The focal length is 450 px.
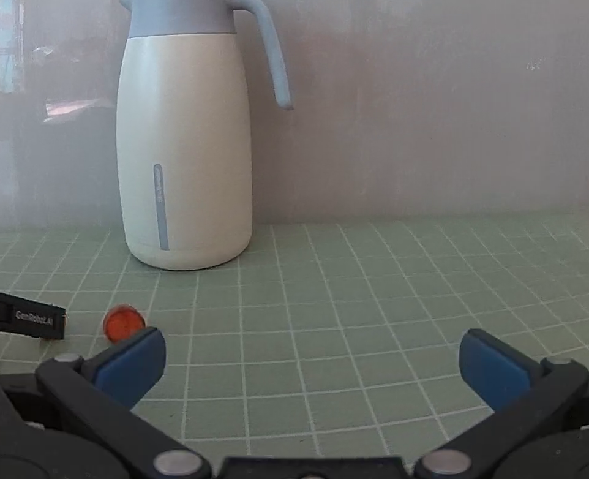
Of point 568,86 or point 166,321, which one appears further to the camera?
point 568,86

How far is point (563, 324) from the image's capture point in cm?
32.7

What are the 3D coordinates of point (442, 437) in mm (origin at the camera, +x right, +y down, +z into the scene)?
(83, 114, 234)

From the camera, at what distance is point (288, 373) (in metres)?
0.292

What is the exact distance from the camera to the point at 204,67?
0.358 meters

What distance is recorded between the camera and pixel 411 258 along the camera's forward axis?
17.51 inches

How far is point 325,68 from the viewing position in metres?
0.481

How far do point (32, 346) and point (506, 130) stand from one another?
565mm

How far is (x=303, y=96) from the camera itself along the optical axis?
1.606 ft

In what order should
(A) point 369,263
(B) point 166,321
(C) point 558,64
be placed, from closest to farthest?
(B) point 166,321
(A) point 369,263
(C) point 558,64

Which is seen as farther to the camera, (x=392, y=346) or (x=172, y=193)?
(x=172, y=193)

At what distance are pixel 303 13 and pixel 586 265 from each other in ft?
1.363

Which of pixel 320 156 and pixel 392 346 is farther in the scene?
pixel 320 156

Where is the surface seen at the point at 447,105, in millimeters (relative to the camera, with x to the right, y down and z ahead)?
(182, -160, 509)

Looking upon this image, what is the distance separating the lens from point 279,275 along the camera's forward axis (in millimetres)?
411

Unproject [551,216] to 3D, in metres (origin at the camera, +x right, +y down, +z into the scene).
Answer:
(0.354, -0.030, 0.560)

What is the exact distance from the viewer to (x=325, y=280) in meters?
0.402

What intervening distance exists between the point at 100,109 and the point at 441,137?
1.321 feet

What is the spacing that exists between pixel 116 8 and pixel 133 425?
49.5 cm

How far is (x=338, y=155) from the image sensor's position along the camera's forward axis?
1.702 ft

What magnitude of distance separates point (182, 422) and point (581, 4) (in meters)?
0.658

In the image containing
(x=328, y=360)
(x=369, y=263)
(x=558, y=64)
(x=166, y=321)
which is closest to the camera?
(x=328, y=360)

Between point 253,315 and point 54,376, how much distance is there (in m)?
0.277
